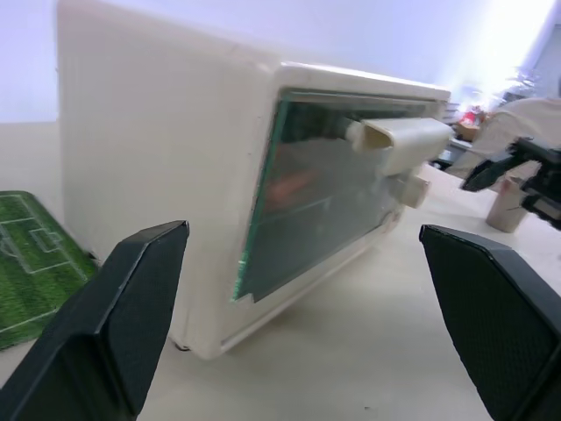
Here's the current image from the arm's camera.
Q1. Is the camera more than 460 mm away from pixel (3, 235)?
A1. nope

Q2. Tell me how far into the scene pixel (349, 130) sits, measured from the camera. No need to be exact.
A2. 191 mm

Q3. Is pixel (428, 255) more remote from the camera than pixel (217, 299)?
A3. nope

Q4. Estimate depth: pixel (216, 141). No need to be exact.
A4. 136 mm

Q5. How far back from the lens is pixel (401, 159)? No need to be exact.
A5. 176 mm

Q6. What's the as-the-crow-flies distance from pixel (349, 130) to pixel (216, 141)? No need to be exact.
A6. 86 mm

Q7. In this picture, how far from the camera is pixel (241, 152)? No need to be exact.
A7. 133 mm

